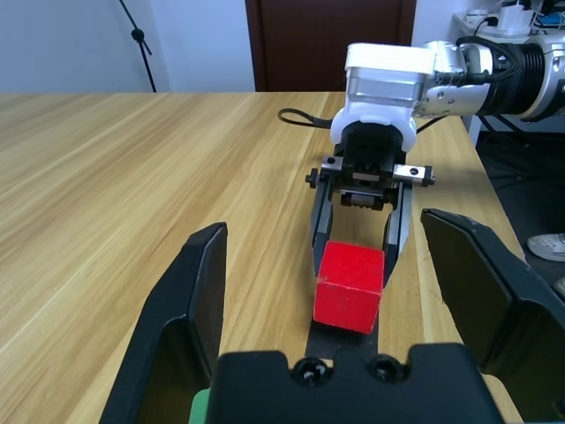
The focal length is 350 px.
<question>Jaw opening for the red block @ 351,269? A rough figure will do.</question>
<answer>4 centimeters.</answer>
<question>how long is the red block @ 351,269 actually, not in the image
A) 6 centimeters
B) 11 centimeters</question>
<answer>A)</answer>
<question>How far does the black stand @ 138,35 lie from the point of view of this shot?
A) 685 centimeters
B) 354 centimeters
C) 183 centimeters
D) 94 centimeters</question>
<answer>C)</answer>
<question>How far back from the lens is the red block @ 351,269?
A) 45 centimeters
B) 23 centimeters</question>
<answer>B)</answer>
